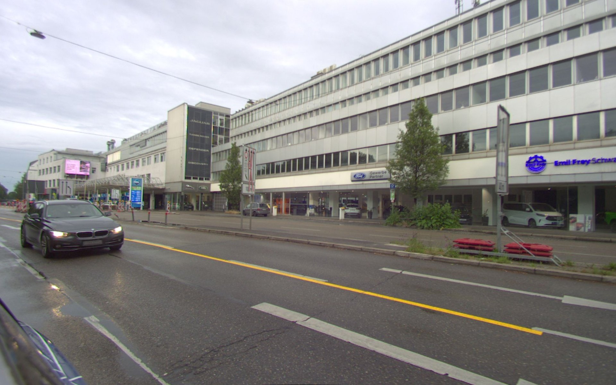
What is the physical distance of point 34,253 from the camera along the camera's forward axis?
8832 millimetres

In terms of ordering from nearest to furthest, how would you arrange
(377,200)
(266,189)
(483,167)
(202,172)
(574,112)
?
(574,112)
(483,167)
(377,200)
(266,189)
(202,172)

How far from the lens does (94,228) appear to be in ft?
29.1

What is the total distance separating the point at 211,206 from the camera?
60.9m

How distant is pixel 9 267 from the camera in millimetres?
7098

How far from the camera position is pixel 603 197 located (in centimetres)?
2943

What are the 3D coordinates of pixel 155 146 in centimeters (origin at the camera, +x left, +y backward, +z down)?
(3194, -6899, -933)

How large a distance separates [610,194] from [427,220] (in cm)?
1932

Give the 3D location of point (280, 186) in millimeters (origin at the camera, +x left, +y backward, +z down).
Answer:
(3098, -43142, -630)

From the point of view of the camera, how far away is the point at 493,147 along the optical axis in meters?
26.4

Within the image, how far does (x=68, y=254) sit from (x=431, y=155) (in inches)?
869

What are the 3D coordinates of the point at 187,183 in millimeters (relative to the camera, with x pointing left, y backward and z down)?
(20955, -57951, -1350)

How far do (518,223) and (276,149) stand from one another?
29583mm

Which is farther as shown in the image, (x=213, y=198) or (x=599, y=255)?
(x=213, y=198)

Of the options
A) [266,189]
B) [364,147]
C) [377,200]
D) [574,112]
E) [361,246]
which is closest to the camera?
[361,246]

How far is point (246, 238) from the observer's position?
12.5 metres

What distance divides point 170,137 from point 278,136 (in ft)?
95.1

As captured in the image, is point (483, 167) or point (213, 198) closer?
point (483, 167)

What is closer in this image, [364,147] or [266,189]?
[364,147]

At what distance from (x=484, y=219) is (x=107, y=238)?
32619 mm

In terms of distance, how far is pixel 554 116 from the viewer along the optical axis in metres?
20.3

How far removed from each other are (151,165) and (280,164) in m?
37.4

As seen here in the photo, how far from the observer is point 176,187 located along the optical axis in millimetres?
58803
